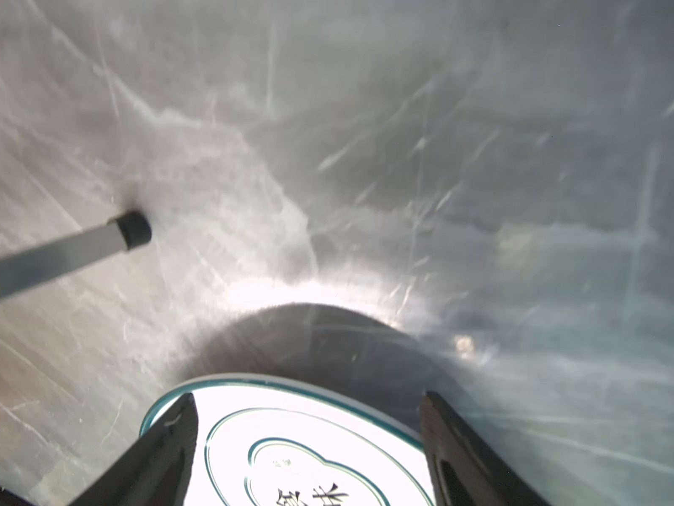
<question>The spot at (117, 30) and the spot at (598, 59): distance?
A. 27.1 centimetres B. 50.4 centimetres C. 93.9 centimetres D. 14.5 centimetres</question>
<answer>D. 14.5 centimetres</answer>
<question>Camera distance of the spot at (308, 360)?
A. 4.0 centimetres B. 7.2 centimetres C. 13.0 centimetres</question>
<answer>C. 13.0 centimetres</answer>
<question>Quick one: how much further out is the spot at (101, 203) than the spot at (598, 59)?
A. 2.8 centimetres B. 8.3 centimetres C. 4.8 centimetres D. 1.6 centimetres</question>
<answer>C. 4.8 centimetres</answer>
<question>Is it the spot at (117, 30) or the spot at (124, 165) that's farther from the camera?
A. the spot at (117, 30) B. the spot at (124, 165)</question>
<answer>B. the spot at (124, 165)</answer>
<question>Estimate how far the spot at (124, 165) lies from the spot at (575, 28) in the physical scene.
A. 33.6 centimetres B. 22.7 centimetres C. 15.4 centimetres</question>
<answer>C. 15.4 centimetres</answer>
<question>how far the spot at (488, 150) from the spot at (101, 203)
A. 15.8 centimetres B. 23.0 centimetres C. 10.9 centimetres D. 33.6 centimetres</question>
<answer>A. 15.8 centimetres</answer>
